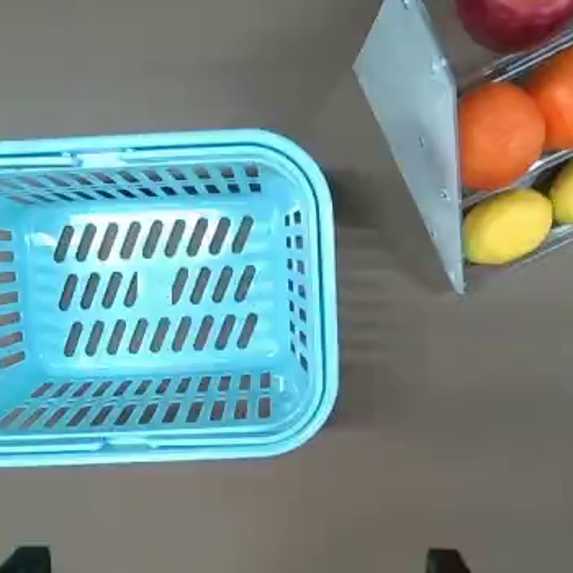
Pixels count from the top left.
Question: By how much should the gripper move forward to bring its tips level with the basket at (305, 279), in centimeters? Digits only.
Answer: 34.1

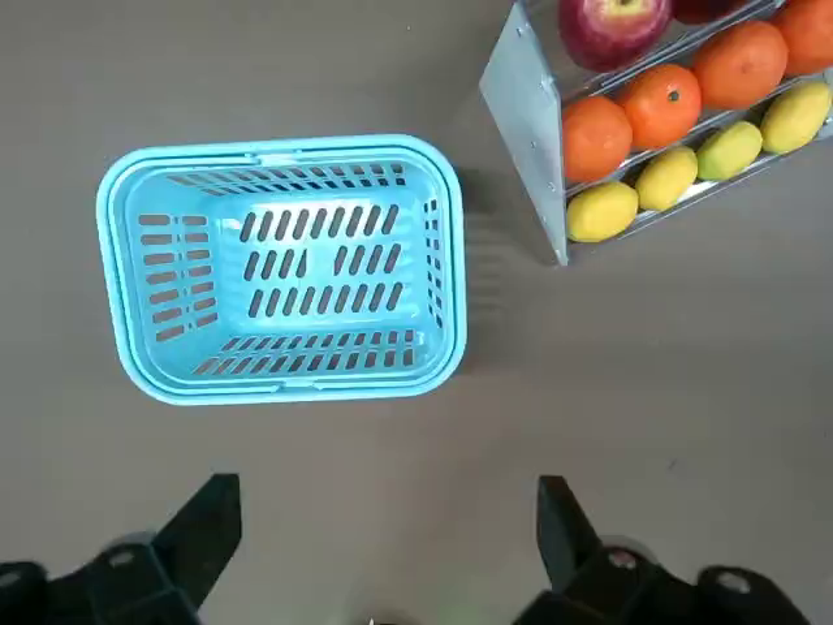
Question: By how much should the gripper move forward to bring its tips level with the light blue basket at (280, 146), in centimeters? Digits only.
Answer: 29.8

